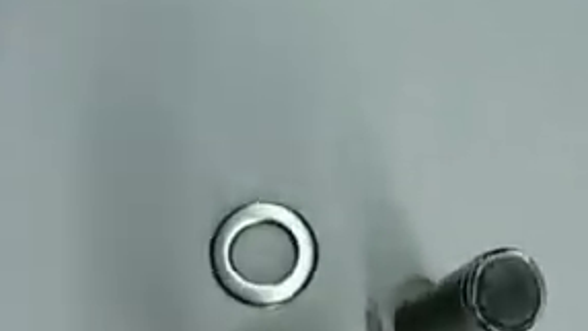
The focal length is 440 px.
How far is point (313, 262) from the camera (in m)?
0.145
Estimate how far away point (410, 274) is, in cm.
14.2
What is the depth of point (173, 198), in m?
0.158
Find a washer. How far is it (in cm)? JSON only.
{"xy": [255, 214], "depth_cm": 15.2}
